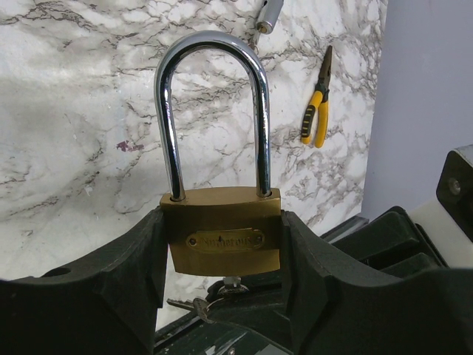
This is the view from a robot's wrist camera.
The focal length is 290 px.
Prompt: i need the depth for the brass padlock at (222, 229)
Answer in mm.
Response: 138 mm

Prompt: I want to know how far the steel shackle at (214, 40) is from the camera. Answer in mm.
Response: 109 mm

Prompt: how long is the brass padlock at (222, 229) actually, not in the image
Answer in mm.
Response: 113 mm

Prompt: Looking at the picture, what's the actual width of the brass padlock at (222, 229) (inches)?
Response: 1.9 in

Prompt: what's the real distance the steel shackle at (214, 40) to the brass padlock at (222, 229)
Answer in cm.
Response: 8.2 cm

